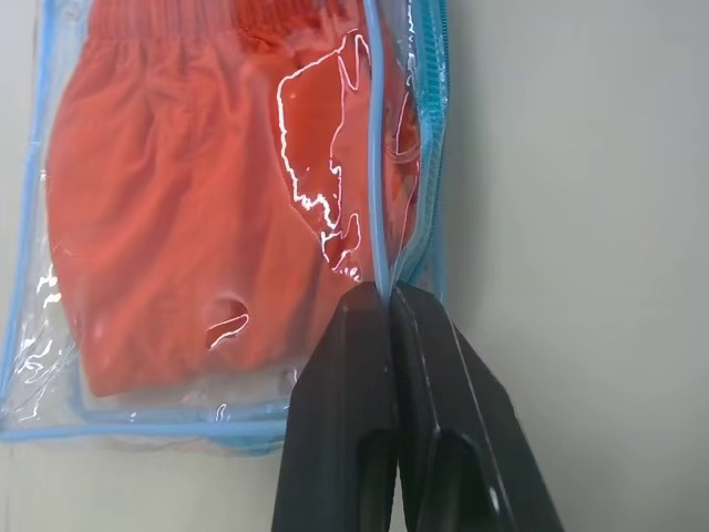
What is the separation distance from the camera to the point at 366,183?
4.11 inches

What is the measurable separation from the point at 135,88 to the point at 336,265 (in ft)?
0.311

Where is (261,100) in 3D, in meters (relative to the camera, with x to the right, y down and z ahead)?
(-0.026, -0.047, 0.121)

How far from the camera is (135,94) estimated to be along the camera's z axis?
5.53 inches

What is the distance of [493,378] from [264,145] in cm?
8.7

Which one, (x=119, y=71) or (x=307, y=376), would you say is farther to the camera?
(x=119, y=71)

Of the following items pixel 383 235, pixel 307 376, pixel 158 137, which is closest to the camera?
pixel 307 376

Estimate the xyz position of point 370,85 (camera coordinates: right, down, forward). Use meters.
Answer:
(0.004, -0.045, 0.107)

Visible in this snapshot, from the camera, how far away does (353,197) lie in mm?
106

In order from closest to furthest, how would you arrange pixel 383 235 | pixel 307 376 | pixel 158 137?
pixel 307 376
pixel 383 235
pixel 158 137

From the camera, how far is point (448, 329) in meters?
0.072

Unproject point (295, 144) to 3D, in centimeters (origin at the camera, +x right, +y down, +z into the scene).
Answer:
(-1.5, -3.2, 11.4)

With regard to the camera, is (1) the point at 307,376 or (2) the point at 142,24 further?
(2) the point at 142,24

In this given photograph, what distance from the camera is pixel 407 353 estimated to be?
0.070m

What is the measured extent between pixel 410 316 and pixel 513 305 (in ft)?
0.182

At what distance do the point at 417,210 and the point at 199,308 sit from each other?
0.066 m

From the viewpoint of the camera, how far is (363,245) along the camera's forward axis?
104 millimetres

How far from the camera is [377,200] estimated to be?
0.095m

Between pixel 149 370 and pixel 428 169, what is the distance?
0.098m

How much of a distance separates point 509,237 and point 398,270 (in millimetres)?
47

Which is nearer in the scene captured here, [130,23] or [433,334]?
[433,334]

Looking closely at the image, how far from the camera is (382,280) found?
0.284ft

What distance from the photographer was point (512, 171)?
124 millimetres
